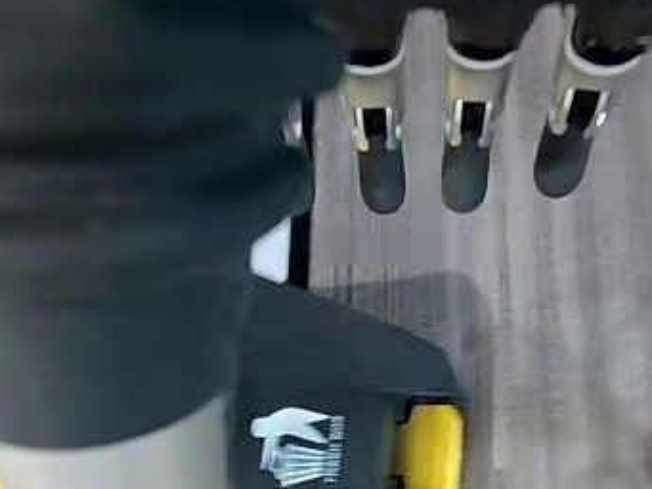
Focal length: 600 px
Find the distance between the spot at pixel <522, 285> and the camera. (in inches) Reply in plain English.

By my estimate, the spot at pixel <522, 285> is 27.6 inches from the camera.

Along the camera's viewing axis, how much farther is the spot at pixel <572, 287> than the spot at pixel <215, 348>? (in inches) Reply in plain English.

The camera's distance to the spot at pixel <572, 287> is greater than its distance to the spot at pixel <215, 348> by 21.9 inches.

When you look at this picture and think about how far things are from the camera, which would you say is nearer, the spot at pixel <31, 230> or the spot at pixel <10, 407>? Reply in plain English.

Between the spot at pixel <31, 230> and the spot at pixel <10, 407>, the one closer to the camera is the spot at pixel <31, 230>.

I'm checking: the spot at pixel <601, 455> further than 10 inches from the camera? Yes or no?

Yes

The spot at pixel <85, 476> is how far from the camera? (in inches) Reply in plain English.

The spot at pixel <85, 476> is at a depth of 4.9 inches.

